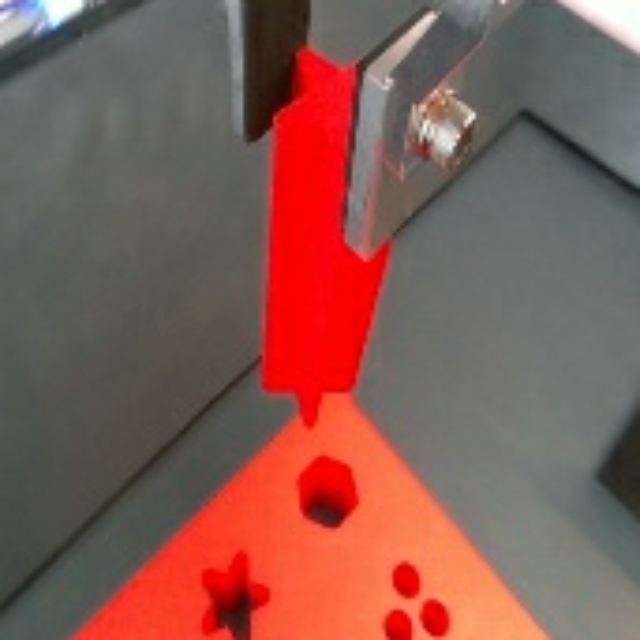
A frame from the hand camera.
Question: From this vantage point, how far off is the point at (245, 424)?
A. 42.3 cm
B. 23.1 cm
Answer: A

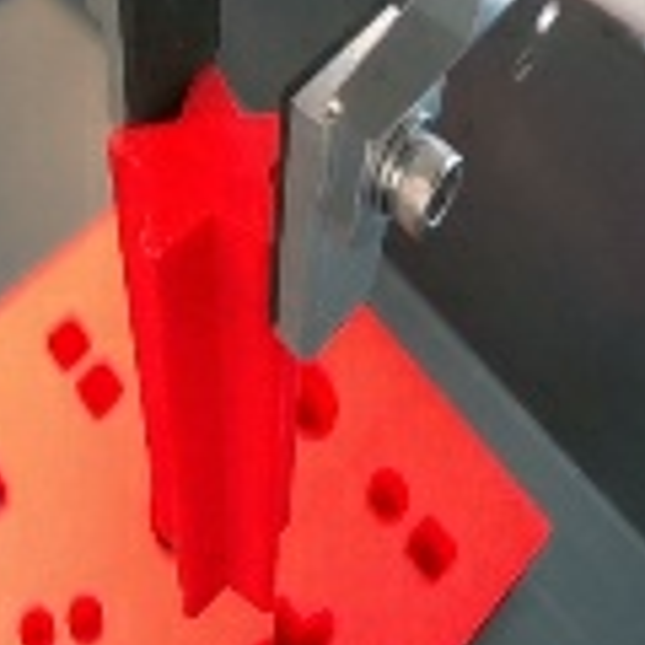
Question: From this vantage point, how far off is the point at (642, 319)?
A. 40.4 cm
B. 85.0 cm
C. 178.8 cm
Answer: A

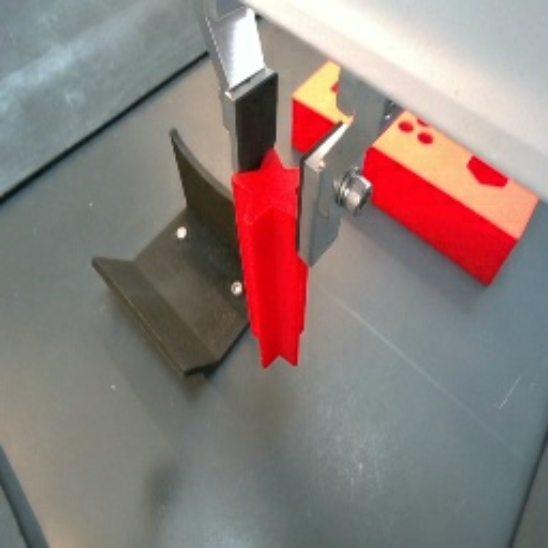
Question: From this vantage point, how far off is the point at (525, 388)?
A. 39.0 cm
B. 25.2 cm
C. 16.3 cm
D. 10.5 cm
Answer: B

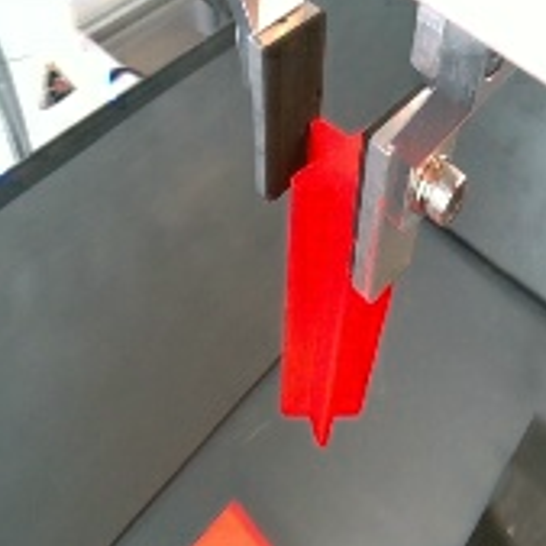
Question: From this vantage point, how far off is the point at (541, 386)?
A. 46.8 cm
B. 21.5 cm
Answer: A

